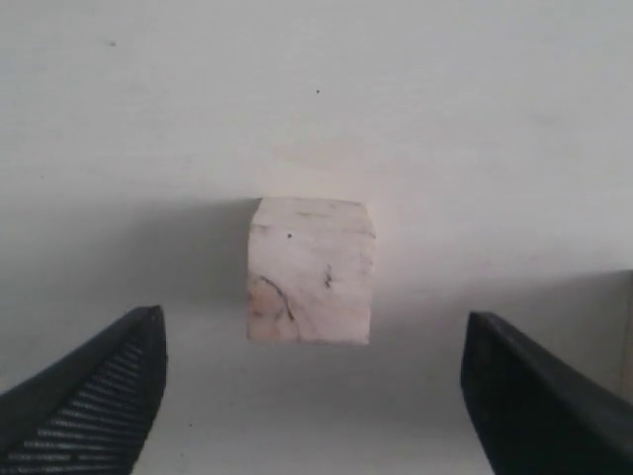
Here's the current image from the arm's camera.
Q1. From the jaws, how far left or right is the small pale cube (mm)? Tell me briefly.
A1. My estimate is 3 millimeters to the left.

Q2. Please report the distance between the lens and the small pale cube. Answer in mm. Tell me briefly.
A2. 153 millimeters or so.

